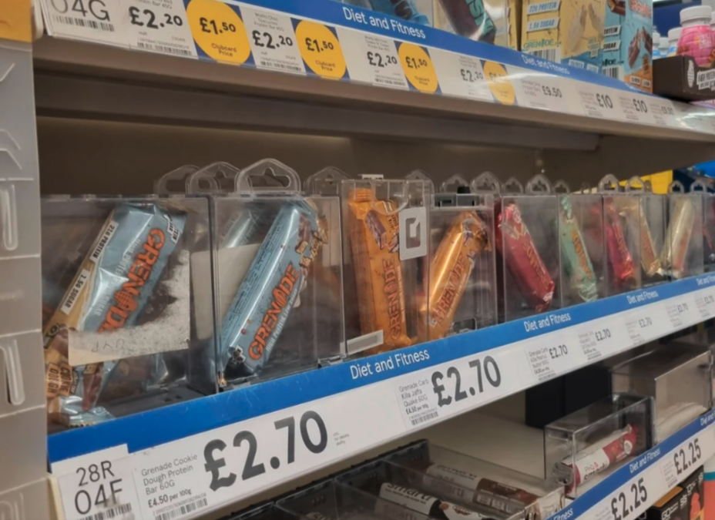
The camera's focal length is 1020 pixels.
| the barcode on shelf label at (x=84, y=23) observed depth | 23.8 in |
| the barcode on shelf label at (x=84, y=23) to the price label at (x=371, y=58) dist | 9.3 in |
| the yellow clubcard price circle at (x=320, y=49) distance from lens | 28.8 in |
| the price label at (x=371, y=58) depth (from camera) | 30.1 in |
